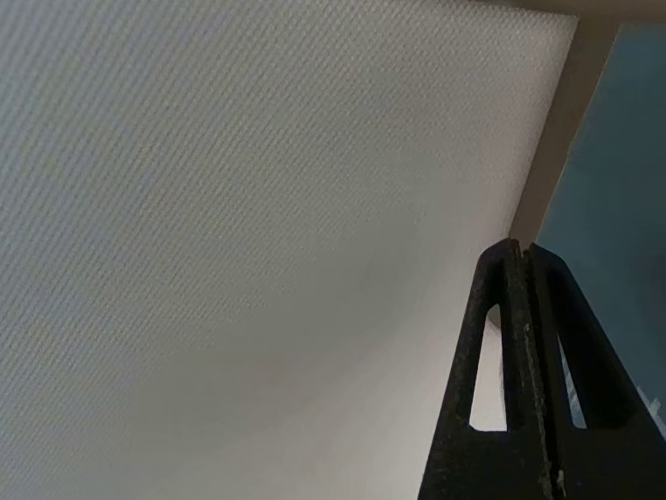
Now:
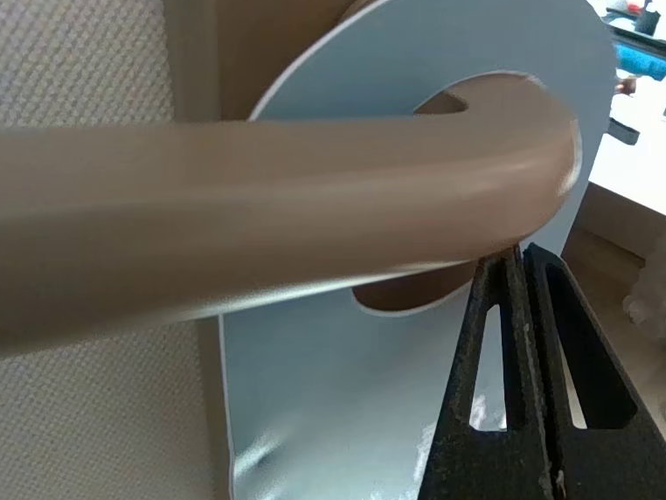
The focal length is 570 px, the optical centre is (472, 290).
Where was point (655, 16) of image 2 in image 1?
out of view
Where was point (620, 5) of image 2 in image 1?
out of view
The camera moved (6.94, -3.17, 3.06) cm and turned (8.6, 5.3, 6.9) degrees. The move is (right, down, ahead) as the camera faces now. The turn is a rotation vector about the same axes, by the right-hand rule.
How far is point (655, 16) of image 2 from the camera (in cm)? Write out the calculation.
Match in image 1: out of view, so can't triangulate
Depth: about 116.1 cm
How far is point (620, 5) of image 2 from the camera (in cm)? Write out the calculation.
Match in image 1: out of view, so can't triangulate
Depth: about 146.7 cm
